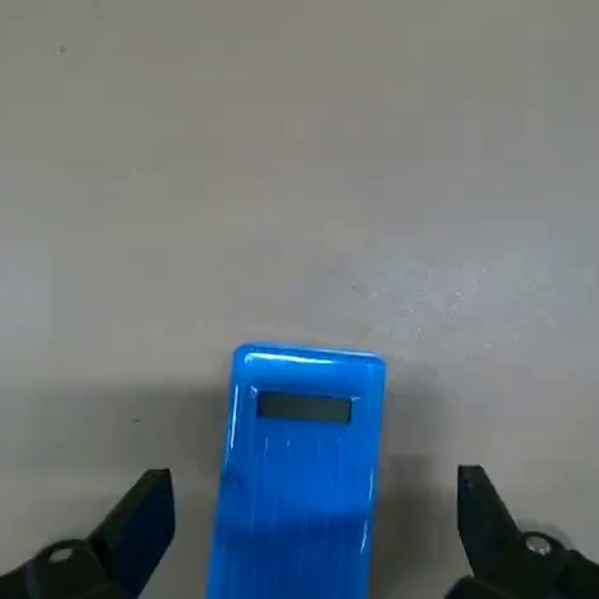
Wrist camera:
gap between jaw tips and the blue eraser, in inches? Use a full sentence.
Measured at the fingertips, my distance to the blue eraser is 0.3 in.
